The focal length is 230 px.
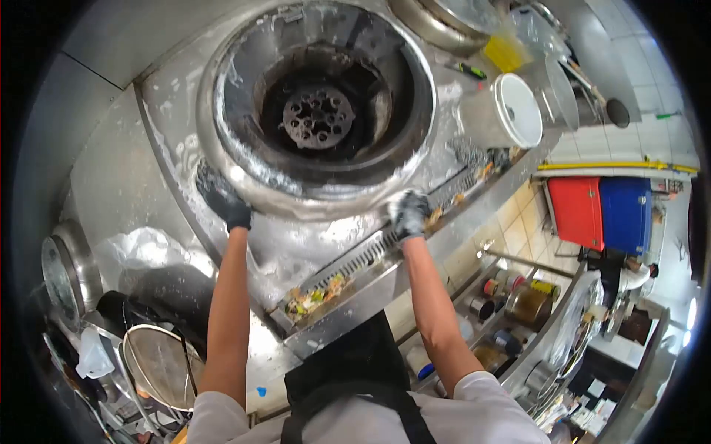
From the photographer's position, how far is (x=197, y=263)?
393mm

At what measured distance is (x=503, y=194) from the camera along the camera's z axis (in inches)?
23.28

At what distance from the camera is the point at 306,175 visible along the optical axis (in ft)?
1.187

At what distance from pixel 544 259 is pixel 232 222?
9.144ft

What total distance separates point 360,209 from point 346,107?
0.332 meters

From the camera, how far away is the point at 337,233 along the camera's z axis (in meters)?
0.536

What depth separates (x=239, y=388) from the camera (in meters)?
0.230

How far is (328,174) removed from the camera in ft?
1.213

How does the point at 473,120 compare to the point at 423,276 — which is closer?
the point at 423,276

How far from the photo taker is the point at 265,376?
1.322 m

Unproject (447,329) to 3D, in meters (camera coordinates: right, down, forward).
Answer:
(0.162, 0.187, 0.369)

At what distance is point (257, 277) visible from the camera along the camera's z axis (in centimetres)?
49.8

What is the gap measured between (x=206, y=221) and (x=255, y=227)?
123mm

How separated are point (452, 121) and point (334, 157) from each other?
380mm

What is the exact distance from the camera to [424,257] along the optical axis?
0.430 meters

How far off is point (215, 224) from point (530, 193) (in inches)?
94.62

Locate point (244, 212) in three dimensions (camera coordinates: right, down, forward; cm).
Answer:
(-22.8, -3.2, 40.7)

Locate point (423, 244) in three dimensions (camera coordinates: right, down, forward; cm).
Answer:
(12.5, 3.0, 43.9)

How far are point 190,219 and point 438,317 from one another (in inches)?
22.17
